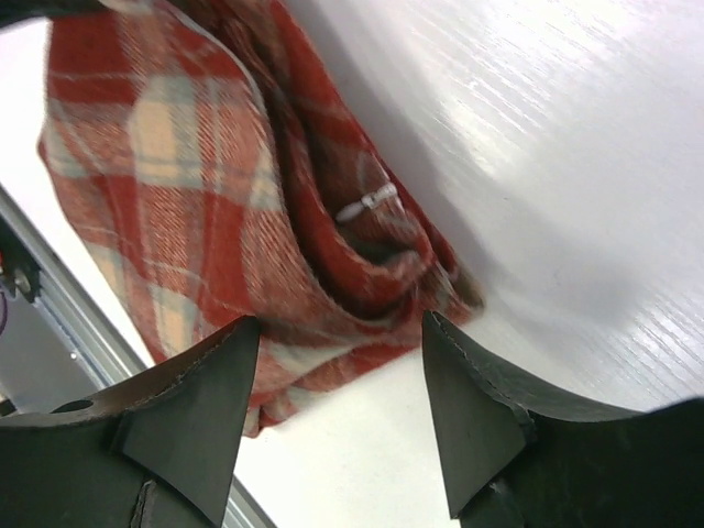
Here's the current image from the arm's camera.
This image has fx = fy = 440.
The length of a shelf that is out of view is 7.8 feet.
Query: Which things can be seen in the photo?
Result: Plaid fabric item with a zipper pull, dark gripper fingers, white surface, metal rail
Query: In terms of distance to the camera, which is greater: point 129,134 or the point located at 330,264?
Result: point 129,134
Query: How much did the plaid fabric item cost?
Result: Can't tell from the photo
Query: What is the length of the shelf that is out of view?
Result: 7.8 feet
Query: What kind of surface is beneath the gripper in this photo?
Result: It is a smooth, white, slightly shiny surface.
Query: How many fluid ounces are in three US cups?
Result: 24 fluid ounces
